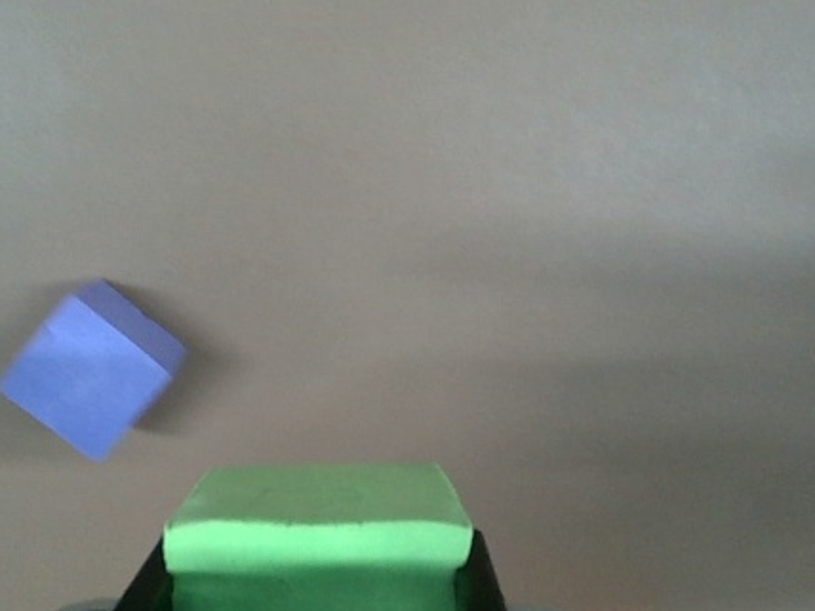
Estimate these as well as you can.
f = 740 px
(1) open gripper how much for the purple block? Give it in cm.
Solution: roughly 6.4 centimetres
